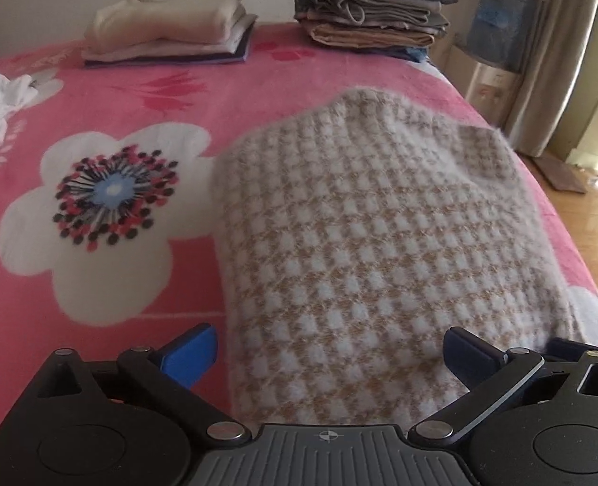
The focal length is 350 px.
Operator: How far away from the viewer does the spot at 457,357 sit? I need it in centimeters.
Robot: 11.7 centimeters.
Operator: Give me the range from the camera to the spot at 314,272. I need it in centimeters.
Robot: 15.6 centimeters.
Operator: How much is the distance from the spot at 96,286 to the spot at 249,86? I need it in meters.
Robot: 0.324 meters.
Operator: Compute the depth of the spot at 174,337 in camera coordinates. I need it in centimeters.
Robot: 20.1 centimeters.
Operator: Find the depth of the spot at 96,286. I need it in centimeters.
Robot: 21.7 centimeters.
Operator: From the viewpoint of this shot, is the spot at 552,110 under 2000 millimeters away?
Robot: Yes.
